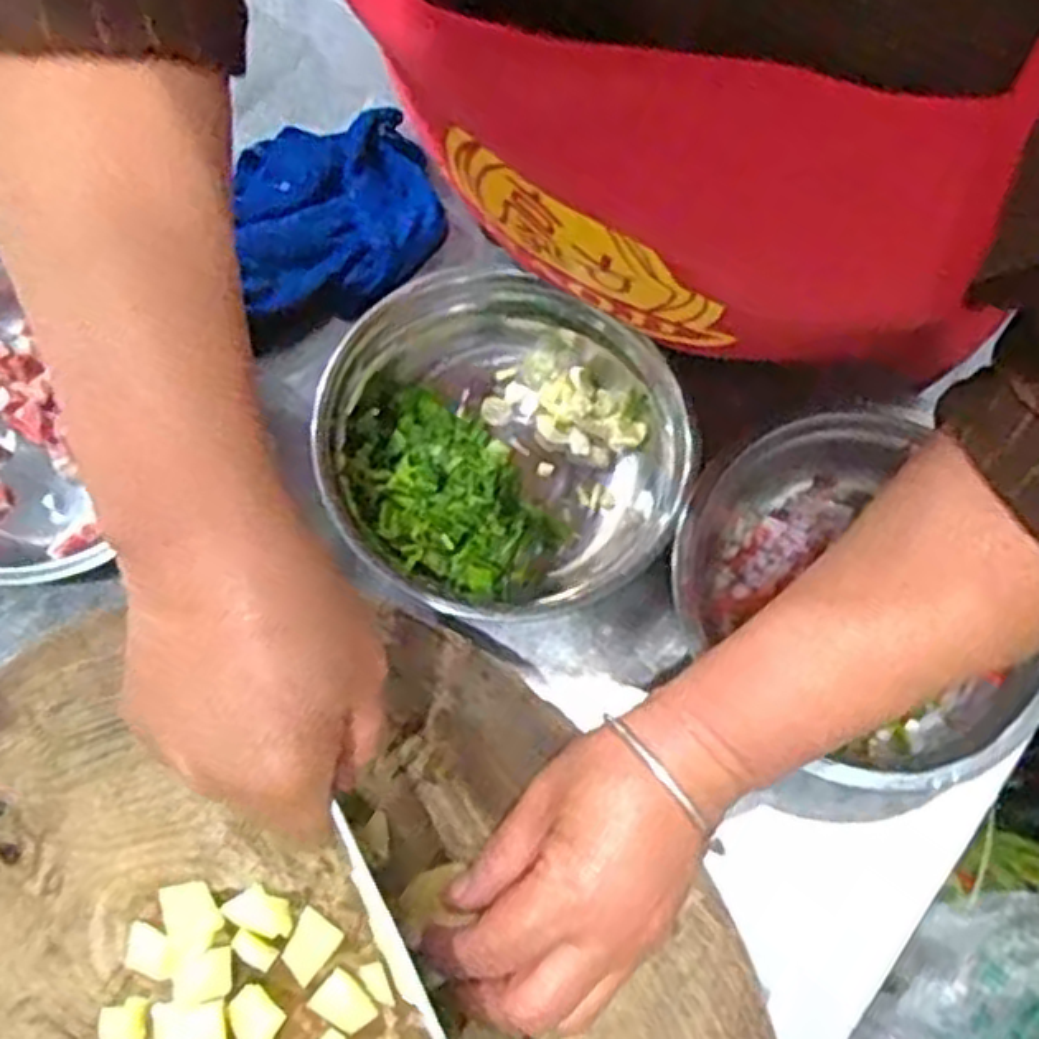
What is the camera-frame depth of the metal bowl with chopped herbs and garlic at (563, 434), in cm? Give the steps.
Opposite edges: (309, 443), (697, 443)
Real size across the view ≈ 19.5 cm
Apparent size = 697 - 309 = 388 px
Focal length ≈ 1030 px
Distance = focal length * real size / apparent size = 1030 * 19.5 / 388 = 51.8 cm
